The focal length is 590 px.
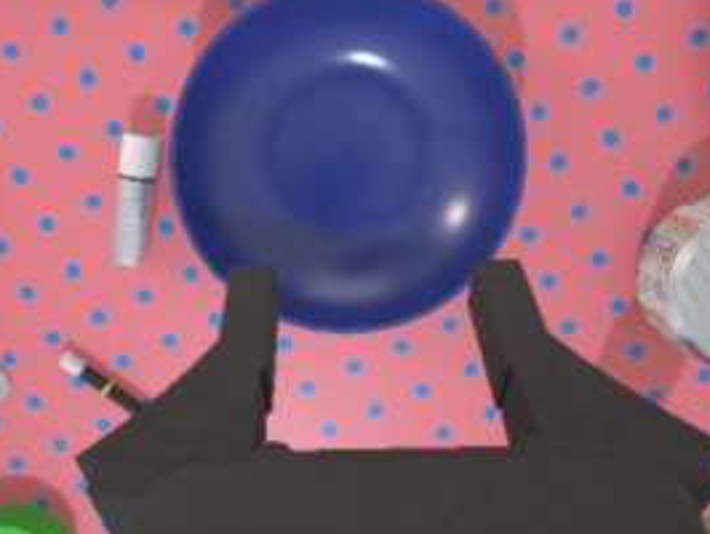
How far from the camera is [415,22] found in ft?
0.847

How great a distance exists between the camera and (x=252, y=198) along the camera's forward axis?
293 millimetres

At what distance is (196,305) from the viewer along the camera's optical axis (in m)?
0.315

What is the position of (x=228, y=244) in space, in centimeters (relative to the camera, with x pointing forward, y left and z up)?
(28.2, 6.2, 1.2)

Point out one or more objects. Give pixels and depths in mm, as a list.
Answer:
- bowl (348, 150): 293 mm
- battery (134, 198): 280 mm

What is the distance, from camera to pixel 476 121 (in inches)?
10.94

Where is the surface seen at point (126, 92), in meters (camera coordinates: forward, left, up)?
(0.283, 0.115, 0.088)

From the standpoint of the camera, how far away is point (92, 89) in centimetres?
28.2

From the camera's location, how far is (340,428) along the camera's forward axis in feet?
1.112

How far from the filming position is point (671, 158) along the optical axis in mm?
308

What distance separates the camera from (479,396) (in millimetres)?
338
